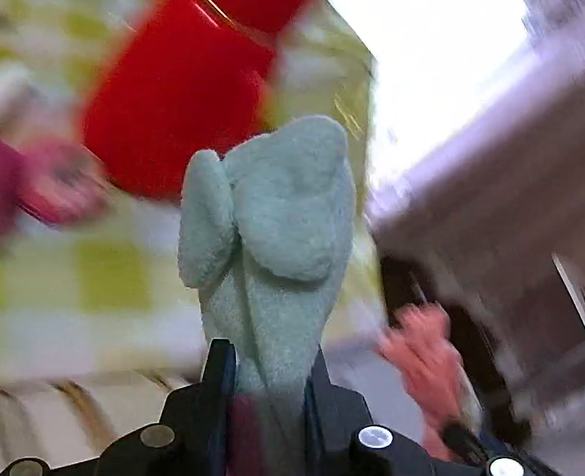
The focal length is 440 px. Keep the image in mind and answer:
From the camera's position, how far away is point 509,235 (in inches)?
65.45

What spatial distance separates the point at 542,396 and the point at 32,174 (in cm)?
210.0

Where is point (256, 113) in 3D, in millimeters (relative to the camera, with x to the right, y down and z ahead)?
(-25, -86, 294)

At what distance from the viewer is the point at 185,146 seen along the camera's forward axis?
0.31 metres

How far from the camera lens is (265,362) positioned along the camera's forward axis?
4.03 inches

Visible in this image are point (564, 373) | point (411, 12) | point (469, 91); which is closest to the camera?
point (411, 12)

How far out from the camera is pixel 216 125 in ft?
0.99

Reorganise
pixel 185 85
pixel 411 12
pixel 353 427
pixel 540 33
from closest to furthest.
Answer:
pixel 353 427
pixel 185 85
pixel 411 12
pixel 540 33

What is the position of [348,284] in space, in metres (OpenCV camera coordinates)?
(0.061, 0.050, 0.475)

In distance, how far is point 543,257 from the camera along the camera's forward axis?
1597 millimetres

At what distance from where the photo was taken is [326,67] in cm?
50.8

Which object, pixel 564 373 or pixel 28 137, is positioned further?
pixel 564 373

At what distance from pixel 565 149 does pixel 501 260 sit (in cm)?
55.6

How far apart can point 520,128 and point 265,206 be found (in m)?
1.21

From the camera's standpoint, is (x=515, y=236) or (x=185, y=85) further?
(x=515, y=236)

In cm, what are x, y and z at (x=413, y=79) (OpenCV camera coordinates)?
(36.6, -47.0, 121.1)

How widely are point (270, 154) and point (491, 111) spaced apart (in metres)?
1.20

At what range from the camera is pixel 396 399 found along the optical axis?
1.722ft

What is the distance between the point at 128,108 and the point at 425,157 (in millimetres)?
1114

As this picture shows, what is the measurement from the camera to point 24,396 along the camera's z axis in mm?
203

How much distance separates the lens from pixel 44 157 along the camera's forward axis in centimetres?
27.8

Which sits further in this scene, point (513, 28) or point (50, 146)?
point (513, 28)

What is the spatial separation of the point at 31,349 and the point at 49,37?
331mm
